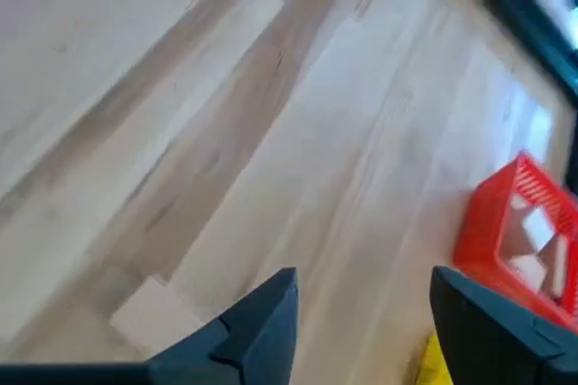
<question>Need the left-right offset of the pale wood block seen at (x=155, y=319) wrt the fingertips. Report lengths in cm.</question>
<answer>10.7 cm to the left</answer>
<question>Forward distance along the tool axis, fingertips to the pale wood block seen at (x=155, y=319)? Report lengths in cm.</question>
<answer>8.2 cm</answer>
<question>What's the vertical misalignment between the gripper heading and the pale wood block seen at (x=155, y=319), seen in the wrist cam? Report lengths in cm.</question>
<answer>7.1 cm down</answer>
